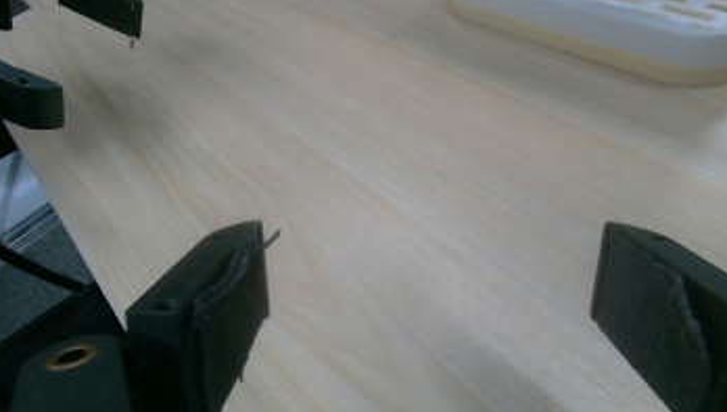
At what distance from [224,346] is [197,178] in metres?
0.17

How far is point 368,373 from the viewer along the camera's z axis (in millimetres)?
148

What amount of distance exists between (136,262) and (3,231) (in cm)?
116.3

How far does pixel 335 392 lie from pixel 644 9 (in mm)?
218

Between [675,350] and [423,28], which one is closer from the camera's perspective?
[675,350]

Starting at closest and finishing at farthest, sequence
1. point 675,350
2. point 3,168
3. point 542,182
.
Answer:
point 675,350
point 542,182
point 3,168

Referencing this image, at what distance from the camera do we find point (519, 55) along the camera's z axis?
225 mm

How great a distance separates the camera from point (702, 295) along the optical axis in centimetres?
6.7

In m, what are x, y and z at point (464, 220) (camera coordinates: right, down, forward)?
(0.039, 0.006, 0.174)

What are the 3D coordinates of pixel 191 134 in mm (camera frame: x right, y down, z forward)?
(-91, -38, 247)

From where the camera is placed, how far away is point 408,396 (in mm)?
141

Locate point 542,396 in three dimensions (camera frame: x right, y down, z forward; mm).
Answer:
(53, 57, 131)

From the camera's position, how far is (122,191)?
9.17 inches

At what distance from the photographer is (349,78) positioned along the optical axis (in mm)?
244

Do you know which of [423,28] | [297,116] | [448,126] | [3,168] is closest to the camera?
[448,126]

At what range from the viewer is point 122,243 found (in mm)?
210

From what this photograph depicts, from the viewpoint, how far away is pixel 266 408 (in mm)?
150

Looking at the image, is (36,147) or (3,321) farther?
(3,321)

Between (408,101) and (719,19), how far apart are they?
142 mm

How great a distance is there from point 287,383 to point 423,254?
0.07 meters

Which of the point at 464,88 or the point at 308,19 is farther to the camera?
the point at 308,19

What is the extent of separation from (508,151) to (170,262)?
0.15 metres

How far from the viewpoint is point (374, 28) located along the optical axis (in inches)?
10.57
